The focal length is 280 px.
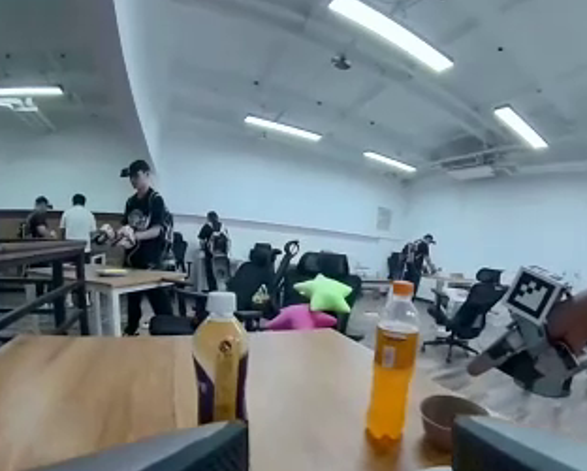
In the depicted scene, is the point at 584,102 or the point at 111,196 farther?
the point at 111,196

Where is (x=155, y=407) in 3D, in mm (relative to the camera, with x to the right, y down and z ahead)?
(-251, 280, 423)

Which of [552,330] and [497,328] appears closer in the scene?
[552,330]

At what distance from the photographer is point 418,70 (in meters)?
3.481

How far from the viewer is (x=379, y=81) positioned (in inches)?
156.85

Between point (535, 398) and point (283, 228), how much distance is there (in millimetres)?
5370

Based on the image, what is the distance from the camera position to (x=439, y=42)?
2992mm

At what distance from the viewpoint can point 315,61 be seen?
3.792 m

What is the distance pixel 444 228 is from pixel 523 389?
169.85 inches

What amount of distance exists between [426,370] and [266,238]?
4385mm

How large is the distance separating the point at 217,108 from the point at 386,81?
2.981 metres

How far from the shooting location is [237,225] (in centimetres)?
591.0

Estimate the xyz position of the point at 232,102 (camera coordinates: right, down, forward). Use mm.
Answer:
(-1036, -2166, 4640)

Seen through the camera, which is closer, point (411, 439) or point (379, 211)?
point (411, 439)

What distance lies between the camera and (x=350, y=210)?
6.680 meters

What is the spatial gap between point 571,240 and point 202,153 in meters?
6.835

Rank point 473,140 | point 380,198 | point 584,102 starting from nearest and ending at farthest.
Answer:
point 584,102 → point 473,140 → point 380,198

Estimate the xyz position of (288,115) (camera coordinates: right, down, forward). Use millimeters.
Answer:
(-130, -2140, 5086)

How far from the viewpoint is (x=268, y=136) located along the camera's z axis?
5.869m

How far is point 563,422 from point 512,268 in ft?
12.087

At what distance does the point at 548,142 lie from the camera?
2.996 m

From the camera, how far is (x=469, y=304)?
2422 mm

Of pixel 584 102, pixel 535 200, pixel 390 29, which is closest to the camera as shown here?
pixel 390 29
